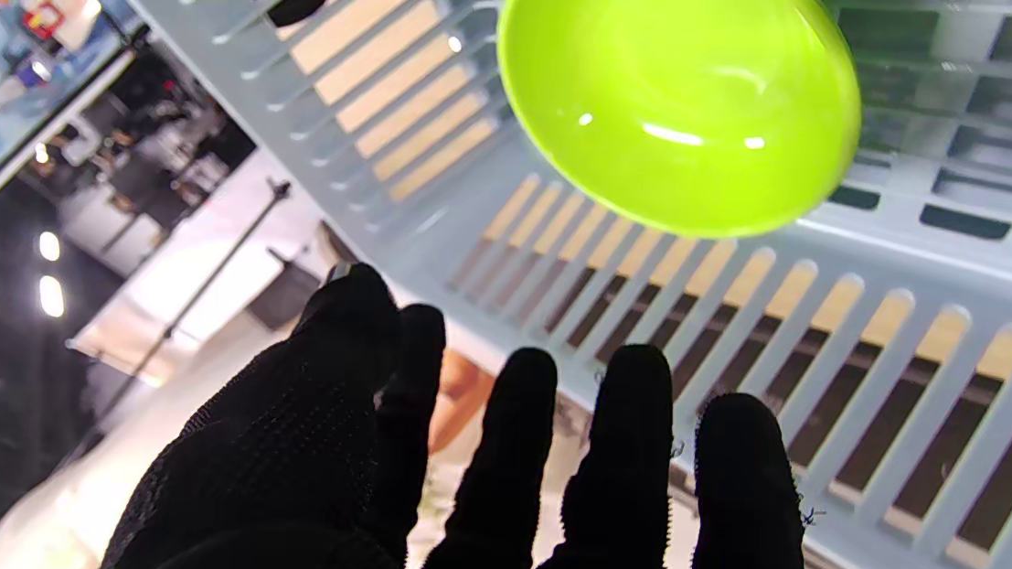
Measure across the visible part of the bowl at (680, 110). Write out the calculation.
Actual size: about 14.6 cm
Opposite edges: (518, 119), (860, 119)
Size in the image = 860 - 518 = 342 px
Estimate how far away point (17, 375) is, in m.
3.67
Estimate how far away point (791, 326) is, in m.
0.24
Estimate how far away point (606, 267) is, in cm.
30.8
